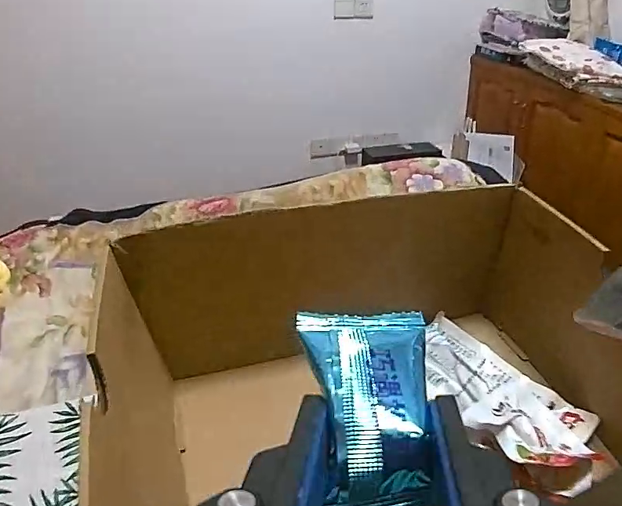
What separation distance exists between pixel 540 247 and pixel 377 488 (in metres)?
0.28

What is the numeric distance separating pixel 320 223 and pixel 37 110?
174.6 cm

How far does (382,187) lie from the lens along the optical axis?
1.23 metres

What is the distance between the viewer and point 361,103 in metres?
2.02

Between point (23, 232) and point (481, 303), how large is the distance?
1120mm

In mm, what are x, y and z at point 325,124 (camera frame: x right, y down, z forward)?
(55, -552, 2026)

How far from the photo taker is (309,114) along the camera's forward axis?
1.98 metres

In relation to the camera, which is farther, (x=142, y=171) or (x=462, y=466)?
(x=142, y=171)

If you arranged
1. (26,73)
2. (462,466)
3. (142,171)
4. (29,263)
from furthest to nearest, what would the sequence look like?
(142,171)
(26,73)
(29,263)
(462,466)

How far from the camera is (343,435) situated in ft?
0.35

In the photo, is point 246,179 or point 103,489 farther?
point 246,179

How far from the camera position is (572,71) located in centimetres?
142.4

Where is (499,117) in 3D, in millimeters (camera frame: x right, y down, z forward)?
(802, -606, 1935)

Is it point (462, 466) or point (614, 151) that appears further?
point (614, 151)

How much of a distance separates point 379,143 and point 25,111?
5.032 feet

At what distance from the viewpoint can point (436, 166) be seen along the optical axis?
1322mm

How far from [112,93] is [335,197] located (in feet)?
3.50

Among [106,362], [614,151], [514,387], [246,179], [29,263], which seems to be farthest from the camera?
[246,179]

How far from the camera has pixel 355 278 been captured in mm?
351

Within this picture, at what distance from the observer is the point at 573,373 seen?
0.30 meters

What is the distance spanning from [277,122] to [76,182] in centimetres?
86.5

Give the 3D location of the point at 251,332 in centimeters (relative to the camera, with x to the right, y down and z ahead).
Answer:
(-4.4, 5.7, 34.8)

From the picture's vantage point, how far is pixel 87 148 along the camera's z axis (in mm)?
1741
